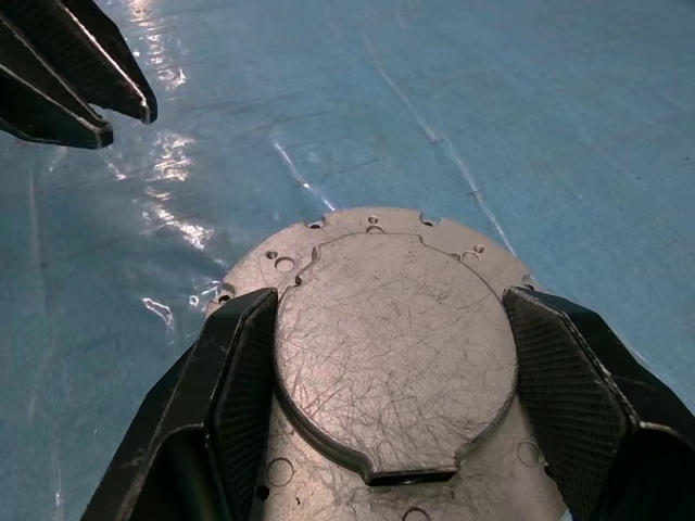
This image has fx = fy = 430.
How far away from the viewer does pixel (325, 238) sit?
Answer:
About 4.6 inches.
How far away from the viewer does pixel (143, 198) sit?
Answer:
About 6.5 inches.
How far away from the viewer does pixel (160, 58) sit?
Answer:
About 8.7 inches.
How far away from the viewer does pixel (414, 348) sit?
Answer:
About 3.5 inches.
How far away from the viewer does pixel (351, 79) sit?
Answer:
About 8.4 inches.
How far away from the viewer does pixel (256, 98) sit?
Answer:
About 8.1 inches.
